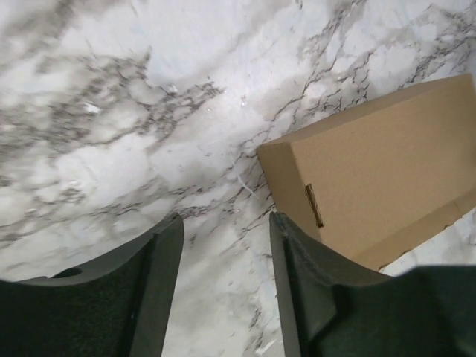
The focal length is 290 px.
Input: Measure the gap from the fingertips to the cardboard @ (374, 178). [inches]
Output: 5 in.
